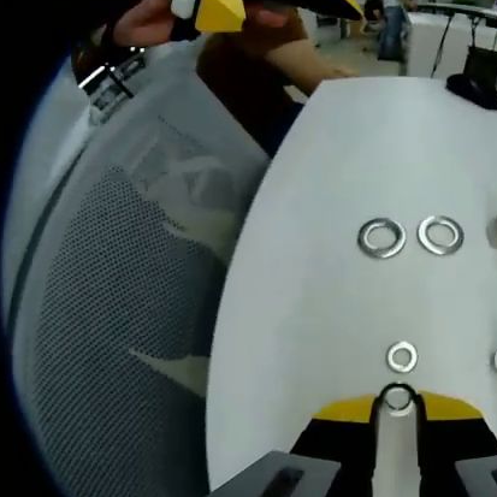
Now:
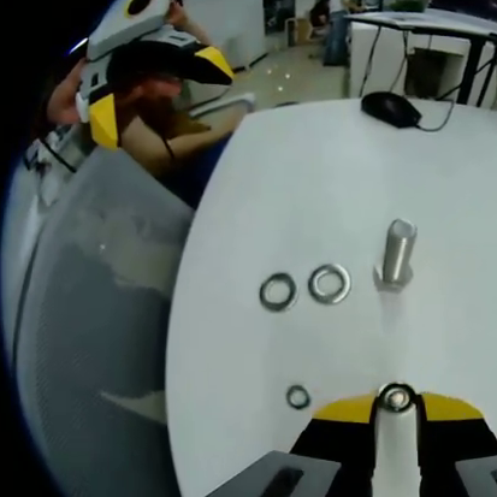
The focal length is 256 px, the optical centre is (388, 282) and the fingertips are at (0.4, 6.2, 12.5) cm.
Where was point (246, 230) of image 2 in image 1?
[339, 175]
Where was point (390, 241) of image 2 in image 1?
out of view
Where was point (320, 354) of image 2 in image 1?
[430, 309]
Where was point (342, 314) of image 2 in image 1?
[454, 269]
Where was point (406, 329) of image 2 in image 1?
out of view
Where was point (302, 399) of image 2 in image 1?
[406, 362]
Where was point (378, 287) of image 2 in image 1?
[491, 243]
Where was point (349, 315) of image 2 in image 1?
[462, 271]
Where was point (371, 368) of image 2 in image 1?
[486, 329]
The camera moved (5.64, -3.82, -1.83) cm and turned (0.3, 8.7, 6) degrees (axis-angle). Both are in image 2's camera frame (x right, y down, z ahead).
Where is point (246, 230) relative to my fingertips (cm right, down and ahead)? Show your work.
In image 1: (339, 175)
Lens distortion: significant, but it mostly cancels in the depth
Corrected for the turn = (339, 175) rotated by (-0.3, -8.7, -6) degrees = (286, 180)
Shift in y = 180 − 230 = -50 px
Pixels from centre = 180 − 282 = -102 px
Depth = (focal length × move down − pixels from centre × move ahead) ÷ shift = (256 × (-3.82) − (-102) × (-1.83)) ÷ (-50) = (-977.92 − 186.66) ÷ (-50) = -1164.58 ÷ (-50) = 23.3 cm
Right of the camera ≈ -14.9 cm
Down from the camera ≈ -5.5 cm
Offset = (right, down, depth) − fingertips = (-14.9, -5.5, 23.3) − (0.4, 6.2, 12.5) = (-15.3, -11.7, 10.8) cm
Between the fingers? no
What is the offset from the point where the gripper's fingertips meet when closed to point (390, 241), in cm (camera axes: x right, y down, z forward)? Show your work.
In image 1: out of view, so can't triangulate
Depth by eye ≈ 16.9 cm
Right of the camera = (x − centre x) × depth ÷ focal length = (390 − 388) × 16.9 ÷ 256 = 0.1 cm
Down from the camera = (y − centre y) × depth ÷ focal length = (241 − 282) × 16.9 ÷ 256 = -2.7 cm
Offset = (right, down, depth) − fingertips = (0.1, -2.7, 16.9) − (0.4, 6.2, 12.5) = (-0.3, -8.9, 4.4) cm
Between the fingers? no
